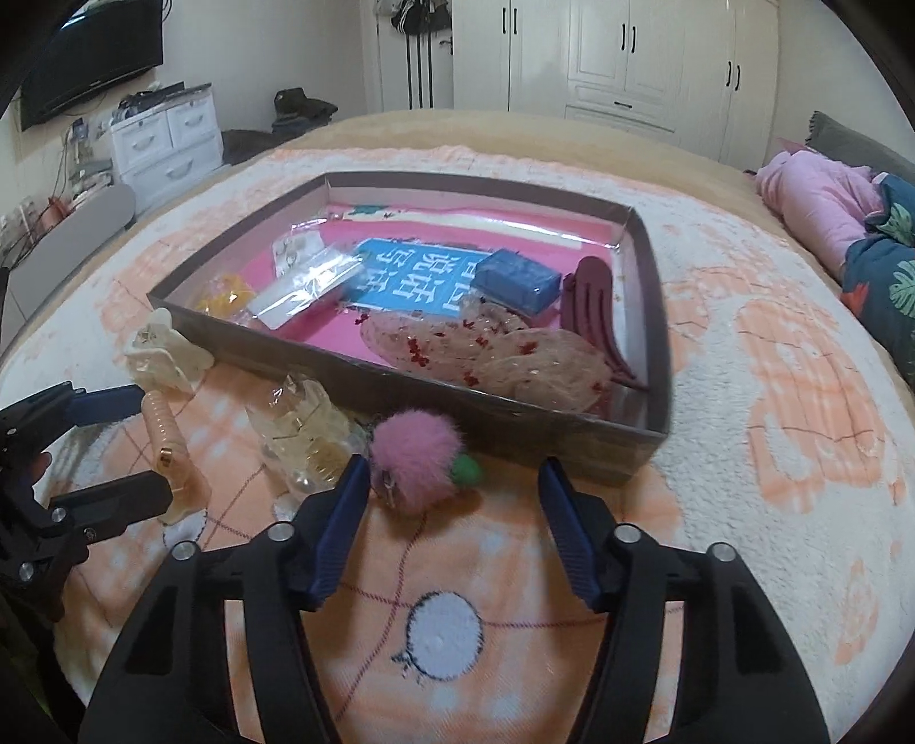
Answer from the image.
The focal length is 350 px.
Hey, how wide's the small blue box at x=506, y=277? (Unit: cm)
4.6

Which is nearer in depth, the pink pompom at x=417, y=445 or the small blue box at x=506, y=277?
pink pompom

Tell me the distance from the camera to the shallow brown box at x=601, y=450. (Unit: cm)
11.2

